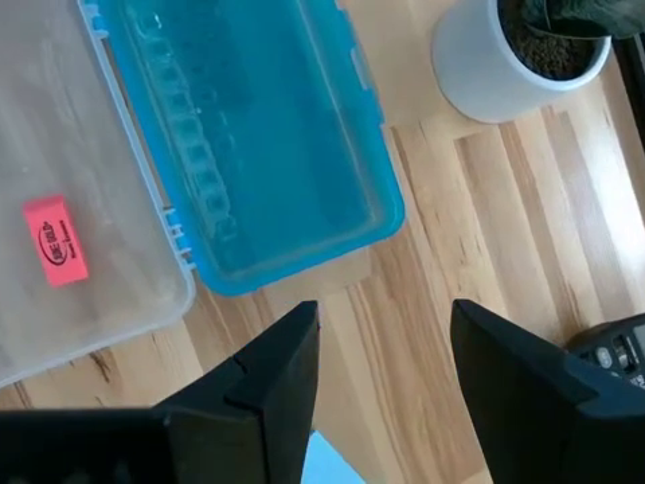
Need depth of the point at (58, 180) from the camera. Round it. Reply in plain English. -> From the viewpoint of this photo, the point at (58, 180) is 26 cm away.
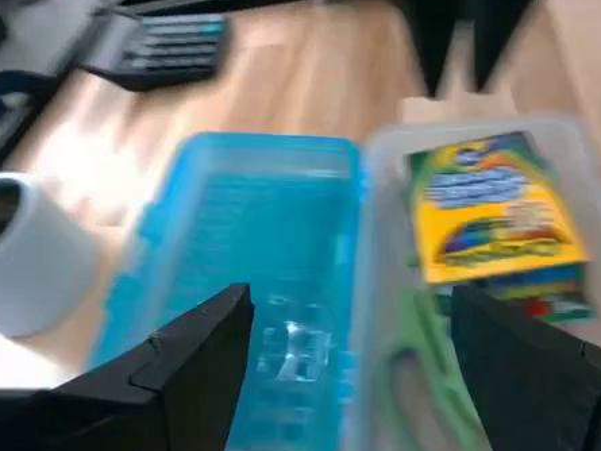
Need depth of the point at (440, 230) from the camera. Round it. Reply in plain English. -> From the viewpoint of this photo, the point at (440, 230) is 23 cm away.
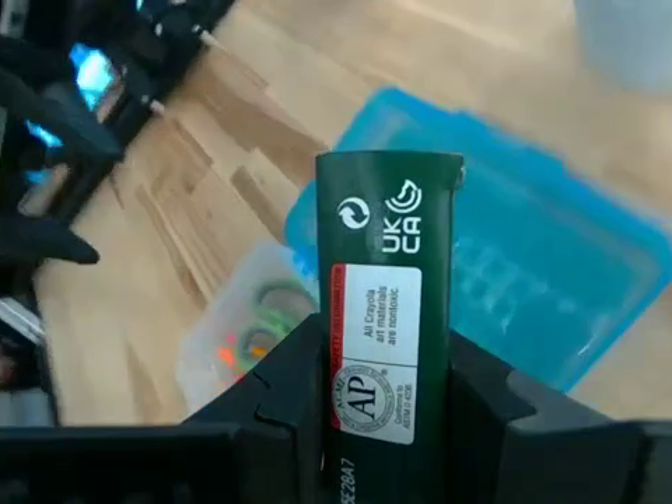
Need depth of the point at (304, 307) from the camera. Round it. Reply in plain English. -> From the viewpoint of this photo, the point at (304, 307) is 34 cm away.
